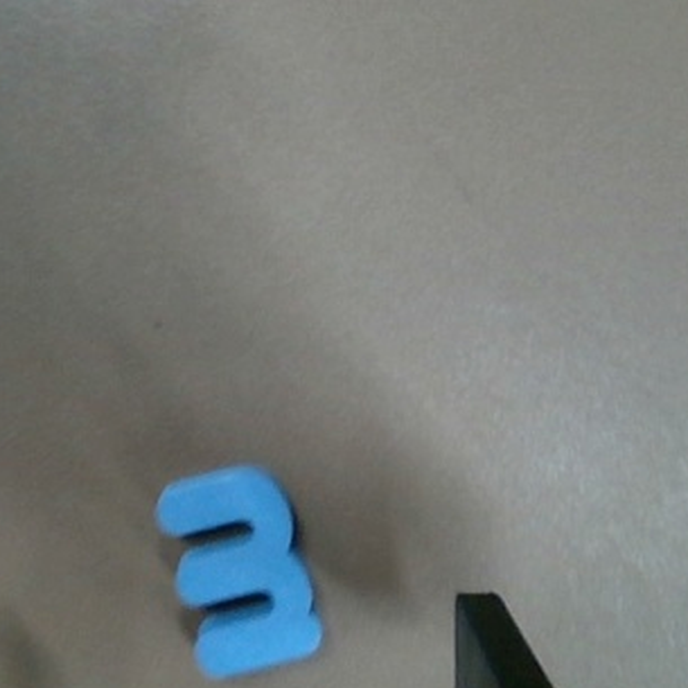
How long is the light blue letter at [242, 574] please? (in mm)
approx. 38 mm

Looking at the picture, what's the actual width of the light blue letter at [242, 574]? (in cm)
approx. 2.4 cm

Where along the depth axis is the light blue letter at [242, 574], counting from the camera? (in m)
approx. 0.163 m

